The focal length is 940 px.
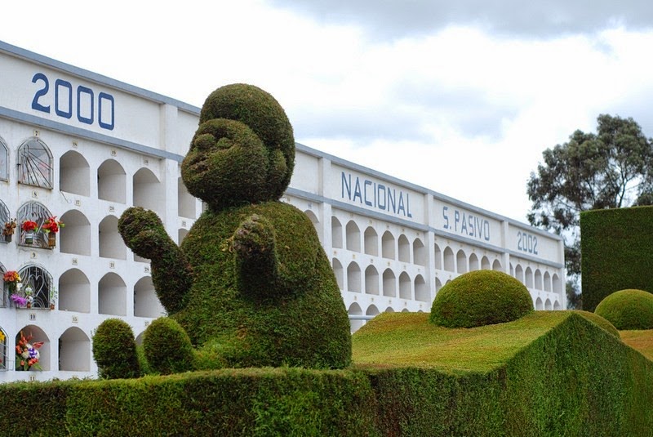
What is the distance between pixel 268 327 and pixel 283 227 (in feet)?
2.53

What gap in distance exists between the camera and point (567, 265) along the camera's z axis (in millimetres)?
53875

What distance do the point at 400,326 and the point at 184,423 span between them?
30.4 feet

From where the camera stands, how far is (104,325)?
6.06 meters

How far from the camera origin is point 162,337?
597cm

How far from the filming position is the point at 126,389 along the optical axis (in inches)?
225

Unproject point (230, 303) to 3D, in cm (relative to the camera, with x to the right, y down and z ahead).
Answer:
(-68, 60, 664)

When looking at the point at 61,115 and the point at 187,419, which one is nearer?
the point at 187,419

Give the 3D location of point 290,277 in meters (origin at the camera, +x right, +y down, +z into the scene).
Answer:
(-0.25, 0.41, 6.59)

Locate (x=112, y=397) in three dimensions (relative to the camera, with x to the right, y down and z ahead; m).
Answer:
(-1.31, 1.09, 5.77)

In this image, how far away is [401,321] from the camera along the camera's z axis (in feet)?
49.0

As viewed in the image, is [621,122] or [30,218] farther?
[621,122]

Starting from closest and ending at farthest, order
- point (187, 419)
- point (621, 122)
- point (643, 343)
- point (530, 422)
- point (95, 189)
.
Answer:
point (187, 419) < point (530, 422) < point (643, 343) < point (95, 189) < point (621, 122)

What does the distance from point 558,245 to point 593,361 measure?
40.3m

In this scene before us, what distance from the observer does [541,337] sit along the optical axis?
10.3m

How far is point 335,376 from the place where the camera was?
6043 millimetres

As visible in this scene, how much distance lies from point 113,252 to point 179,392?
1844 centimetres

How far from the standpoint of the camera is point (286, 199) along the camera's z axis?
2842cm

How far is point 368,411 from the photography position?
6363mm

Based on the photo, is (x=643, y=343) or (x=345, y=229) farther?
(x=345, y=229)

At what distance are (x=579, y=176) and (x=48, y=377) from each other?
36820 millimetres

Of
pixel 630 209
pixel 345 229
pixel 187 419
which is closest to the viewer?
pixel 187 419

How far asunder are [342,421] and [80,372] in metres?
17.0
